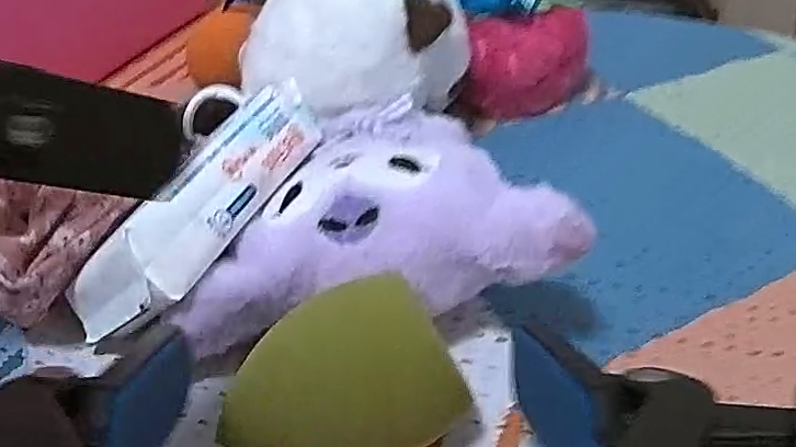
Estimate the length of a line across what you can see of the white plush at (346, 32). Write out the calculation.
Physical size ~ 7.5 cm
Opposite edges: (249, 32), (466, 32)
Size in pixels = 466 - 249 = 217 px
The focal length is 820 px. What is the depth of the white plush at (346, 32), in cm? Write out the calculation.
Depth = focal length * physical size / size in pixels = 820 * 7.5 / 217 = 28.3 cm
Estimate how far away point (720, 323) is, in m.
0.20
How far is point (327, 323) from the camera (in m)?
0.17
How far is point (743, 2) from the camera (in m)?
1.02
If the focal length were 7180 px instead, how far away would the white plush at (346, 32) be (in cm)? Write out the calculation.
Depth = focal length * physical size / size in pixels = 7180 * 7.5 / 217 = 248.2 cm
